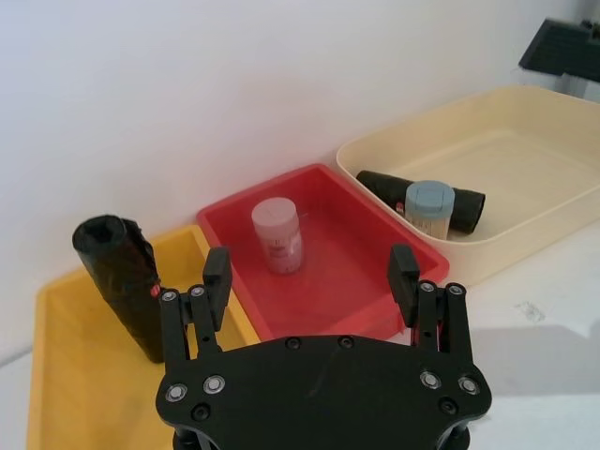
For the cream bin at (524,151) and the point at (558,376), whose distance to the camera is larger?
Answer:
the cream bin at (524,151)
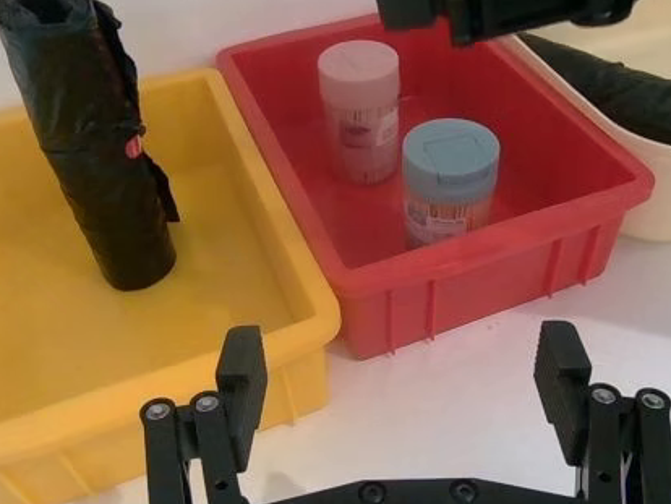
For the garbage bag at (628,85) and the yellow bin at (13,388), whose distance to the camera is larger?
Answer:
the garbage bag
